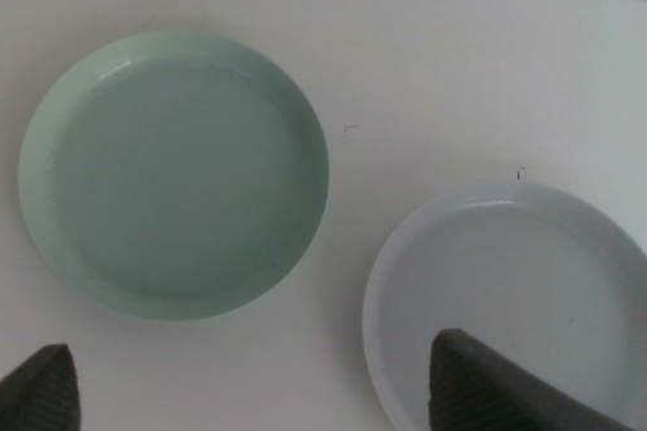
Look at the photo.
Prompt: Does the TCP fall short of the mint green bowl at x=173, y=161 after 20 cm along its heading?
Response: yep

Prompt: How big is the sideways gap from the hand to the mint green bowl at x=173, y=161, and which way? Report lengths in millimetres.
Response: left: 47 mm

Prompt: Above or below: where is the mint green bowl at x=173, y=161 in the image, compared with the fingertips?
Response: above

